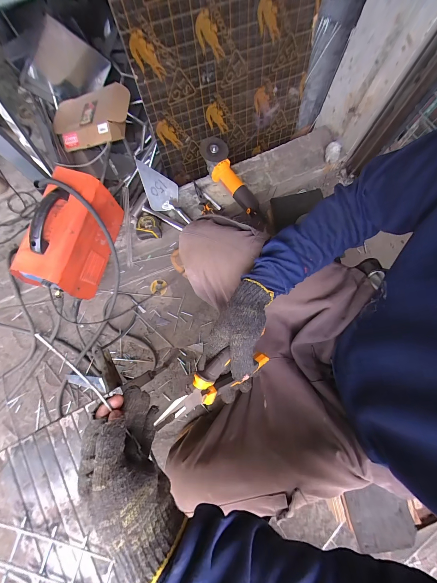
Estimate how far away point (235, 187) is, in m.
0.793
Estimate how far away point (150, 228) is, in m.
0.792
